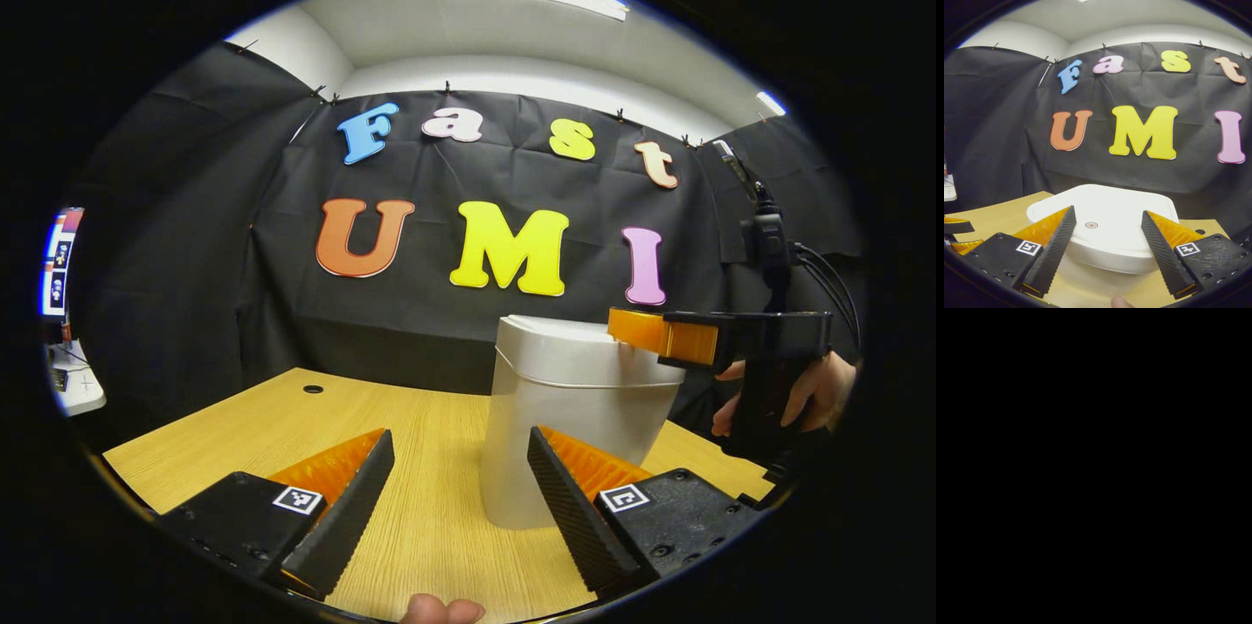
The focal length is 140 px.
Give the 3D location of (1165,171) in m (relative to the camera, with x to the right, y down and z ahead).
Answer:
(0.309, 0.089, 0.563)

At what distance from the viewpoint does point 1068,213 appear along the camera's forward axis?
0.421ft

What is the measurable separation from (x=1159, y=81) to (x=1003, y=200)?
1.459 metres

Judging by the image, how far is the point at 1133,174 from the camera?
646 millimetres

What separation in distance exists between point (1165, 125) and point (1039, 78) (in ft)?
3.940

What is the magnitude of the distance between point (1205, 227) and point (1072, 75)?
1387 mm

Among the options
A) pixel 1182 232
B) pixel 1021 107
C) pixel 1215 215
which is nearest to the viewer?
pixel 1182 232

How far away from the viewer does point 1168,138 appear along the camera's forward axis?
56.5 cm

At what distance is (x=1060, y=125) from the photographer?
0.887 m

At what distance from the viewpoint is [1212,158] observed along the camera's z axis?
1.469 feet

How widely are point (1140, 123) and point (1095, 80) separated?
19.25 inches

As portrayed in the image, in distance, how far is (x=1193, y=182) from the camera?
0.490 meters

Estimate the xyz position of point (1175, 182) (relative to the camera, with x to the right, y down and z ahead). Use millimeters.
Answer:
(353, 146, 532)

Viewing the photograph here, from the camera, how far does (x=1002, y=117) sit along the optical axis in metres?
0.858

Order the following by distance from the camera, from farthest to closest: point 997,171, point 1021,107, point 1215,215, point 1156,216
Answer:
point 1021,107, point 997,171, point 1215,215, point 1156,216

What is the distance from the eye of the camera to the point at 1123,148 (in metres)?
0.684

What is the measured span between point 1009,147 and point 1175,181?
1149mm

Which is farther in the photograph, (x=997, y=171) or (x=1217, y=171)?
(x=997, y=171)

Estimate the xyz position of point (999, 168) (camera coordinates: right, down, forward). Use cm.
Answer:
(-78.4, 12.1, 86.4)

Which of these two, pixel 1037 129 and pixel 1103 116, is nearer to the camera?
pixel 1103 116

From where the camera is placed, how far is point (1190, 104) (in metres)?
0.518

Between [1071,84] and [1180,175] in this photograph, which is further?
[1071,84]

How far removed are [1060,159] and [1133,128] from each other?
0.518 m
